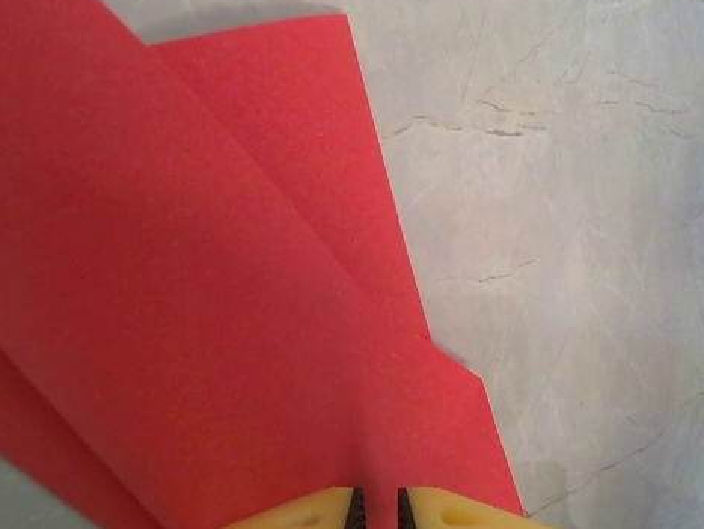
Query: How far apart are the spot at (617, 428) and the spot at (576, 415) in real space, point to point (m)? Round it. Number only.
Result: 0.02
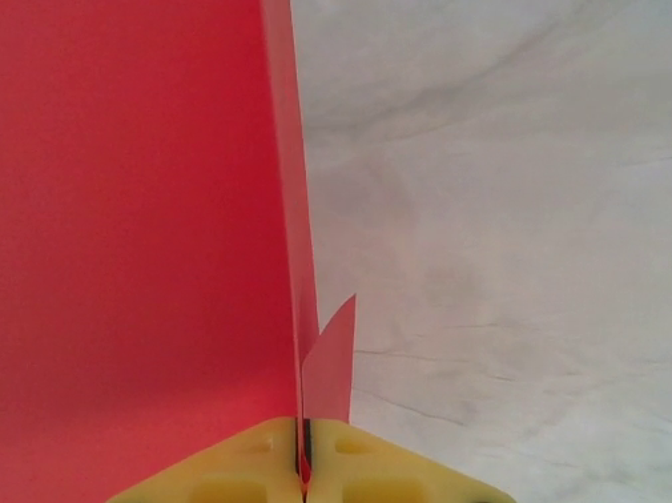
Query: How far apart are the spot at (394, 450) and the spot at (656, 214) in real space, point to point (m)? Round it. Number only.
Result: 0.19
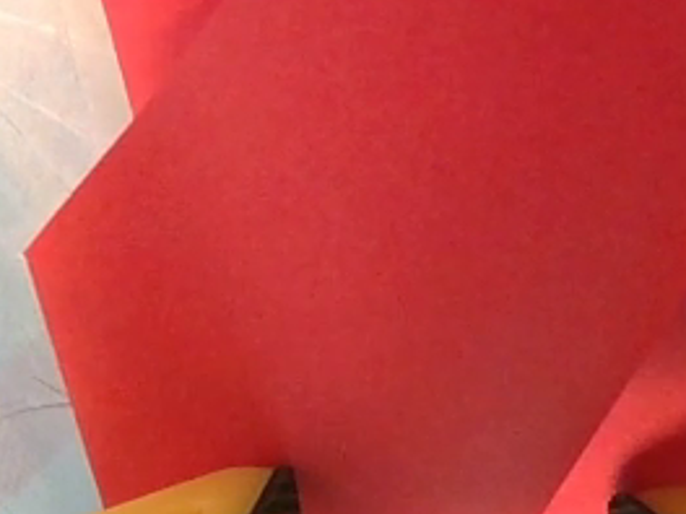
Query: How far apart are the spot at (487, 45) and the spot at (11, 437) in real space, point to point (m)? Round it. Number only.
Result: 0.12
